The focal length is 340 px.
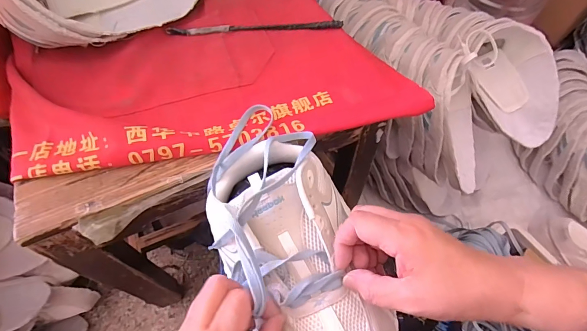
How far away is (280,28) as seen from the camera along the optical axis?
461 millimetres

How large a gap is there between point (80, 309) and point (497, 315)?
28.32 inches

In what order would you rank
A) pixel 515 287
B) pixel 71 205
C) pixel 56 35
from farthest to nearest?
pixel 56 35 > pixel 71 205 > pixel 515 287

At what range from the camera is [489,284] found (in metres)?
0.241

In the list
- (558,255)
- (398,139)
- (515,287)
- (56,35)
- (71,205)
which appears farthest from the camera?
(558,255)

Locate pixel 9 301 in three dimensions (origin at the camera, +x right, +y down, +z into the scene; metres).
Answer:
(-0.484, 0.232, 0.580)

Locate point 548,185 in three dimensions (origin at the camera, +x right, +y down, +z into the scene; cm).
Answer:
(62.1, 4.8, 83.1)

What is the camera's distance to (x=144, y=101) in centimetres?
38.9

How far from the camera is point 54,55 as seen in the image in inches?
16.80

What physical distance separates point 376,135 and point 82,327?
66.9 cm

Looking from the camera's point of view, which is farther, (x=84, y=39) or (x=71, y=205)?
(x=84, y=39)

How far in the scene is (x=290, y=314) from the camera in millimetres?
302

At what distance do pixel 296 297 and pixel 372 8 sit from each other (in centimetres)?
53.1

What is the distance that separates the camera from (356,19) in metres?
0.617

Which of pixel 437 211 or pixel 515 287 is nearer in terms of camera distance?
pixel 515 287

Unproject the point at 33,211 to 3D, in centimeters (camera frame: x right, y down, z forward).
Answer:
(-25.7, 4.5, 33.7)

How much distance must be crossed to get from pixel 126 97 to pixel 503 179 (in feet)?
2.803

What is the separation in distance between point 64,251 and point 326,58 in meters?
0.371

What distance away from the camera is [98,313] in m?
0.709

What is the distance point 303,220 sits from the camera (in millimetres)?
310

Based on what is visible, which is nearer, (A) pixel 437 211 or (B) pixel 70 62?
(B) pixel 70 62

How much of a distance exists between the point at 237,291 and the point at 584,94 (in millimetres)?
934

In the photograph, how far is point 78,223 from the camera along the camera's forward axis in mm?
335
